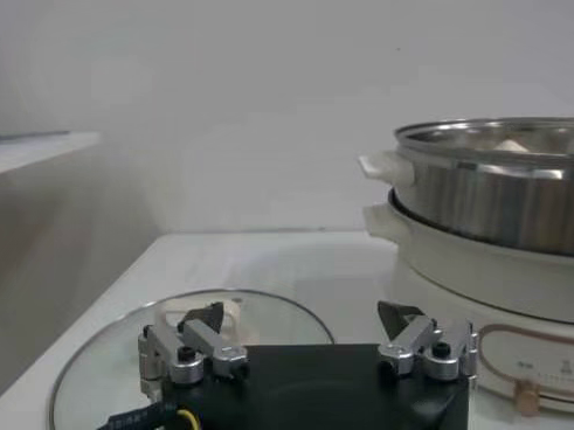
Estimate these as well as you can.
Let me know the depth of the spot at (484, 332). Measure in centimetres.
32.3
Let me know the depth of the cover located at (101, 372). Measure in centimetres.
39.6
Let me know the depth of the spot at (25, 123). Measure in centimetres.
72.6
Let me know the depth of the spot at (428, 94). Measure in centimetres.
66.3
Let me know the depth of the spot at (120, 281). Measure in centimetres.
59.2
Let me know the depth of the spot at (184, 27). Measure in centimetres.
65.2
